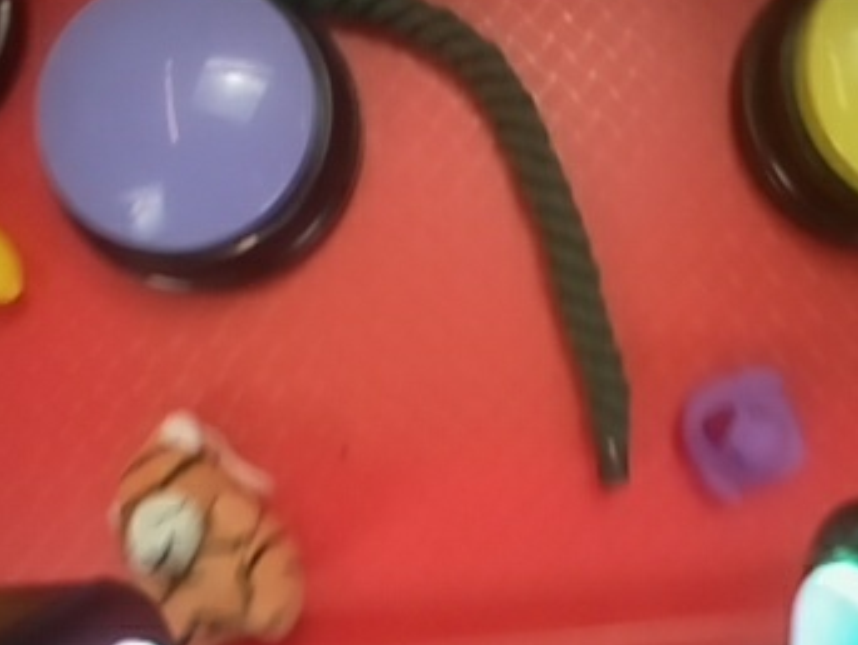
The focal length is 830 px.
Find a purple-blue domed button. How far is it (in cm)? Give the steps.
Pixel: (181, 86)
Endpoints: (38, 112), (329, 112)
Size in the image = 329 − 38 = 291 px
Real size ≈ 7.5 cm
Depth = focal length × real size / size in the image = 830 × 7.5 / 291 = 21.4 cm
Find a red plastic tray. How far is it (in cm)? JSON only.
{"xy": [395, 375], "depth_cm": 24.3}
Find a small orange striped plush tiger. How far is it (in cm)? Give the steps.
Pixel: (209, 550)
Endpoints: (158, 428), (245, 637)
Size in the image = √((245 − 158)² + (637 − 428)²) = 226 px
Real size ≈ 6.0 cm
Depth = focal length × real size / size in the image = 830 × 6.0 / 226 = 22.0 cm
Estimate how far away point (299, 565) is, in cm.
23.8
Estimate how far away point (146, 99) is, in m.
0.206
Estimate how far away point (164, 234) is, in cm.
20.9
